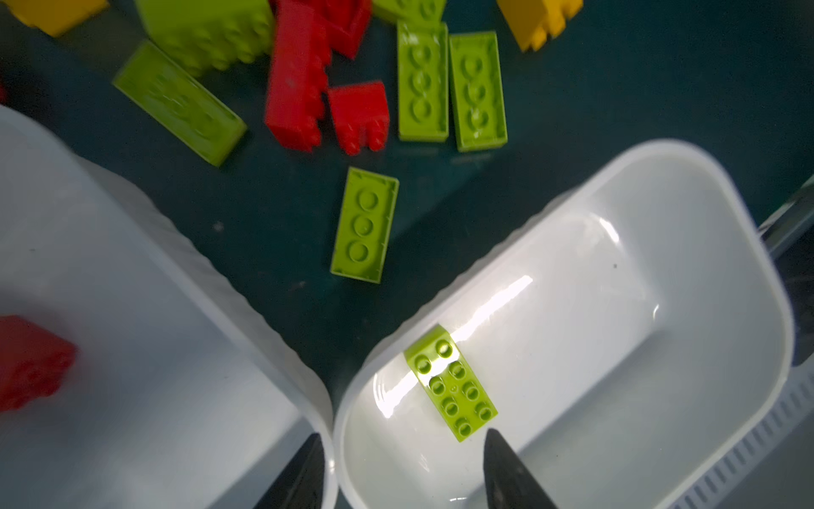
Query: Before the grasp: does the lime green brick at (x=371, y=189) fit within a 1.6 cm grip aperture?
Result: no
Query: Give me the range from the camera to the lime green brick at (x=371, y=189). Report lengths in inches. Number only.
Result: 7.2
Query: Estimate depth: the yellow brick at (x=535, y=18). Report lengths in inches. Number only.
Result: 7.1
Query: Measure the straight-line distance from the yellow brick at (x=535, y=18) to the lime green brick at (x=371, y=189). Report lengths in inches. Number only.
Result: 5.7
